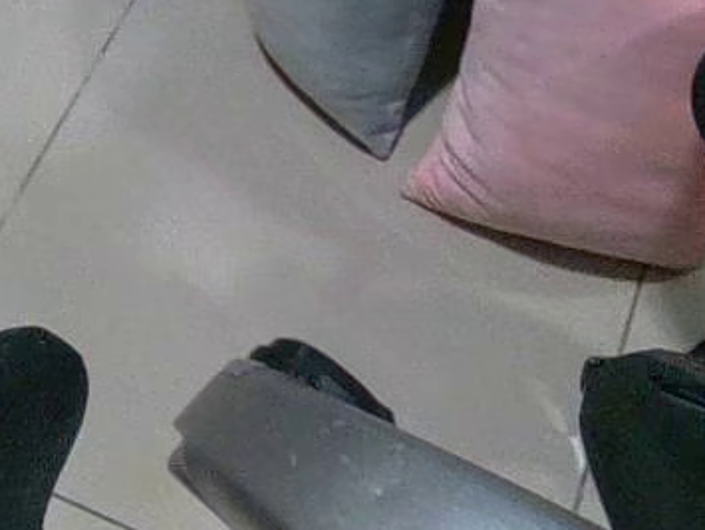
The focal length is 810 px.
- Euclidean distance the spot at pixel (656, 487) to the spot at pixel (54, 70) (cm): 85
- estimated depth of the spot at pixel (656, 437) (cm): 9
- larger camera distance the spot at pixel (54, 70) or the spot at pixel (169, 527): spot at pixel (54, 70)
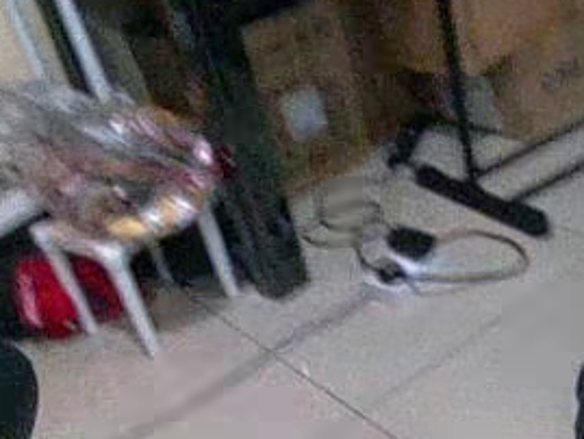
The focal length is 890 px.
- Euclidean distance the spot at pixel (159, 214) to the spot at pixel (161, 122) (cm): 15
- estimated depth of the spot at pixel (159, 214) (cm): 146
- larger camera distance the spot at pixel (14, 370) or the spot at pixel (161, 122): spot at pixel (161, 122)
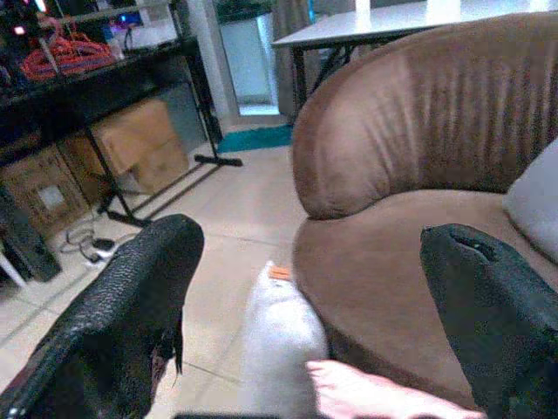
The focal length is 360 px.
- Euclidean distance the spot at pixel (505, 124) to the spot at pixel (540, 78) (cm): 11
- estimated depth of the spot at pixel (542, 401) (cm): 8
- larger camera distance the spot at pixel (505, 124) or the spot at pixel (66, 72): spot at pixel (66, 72)
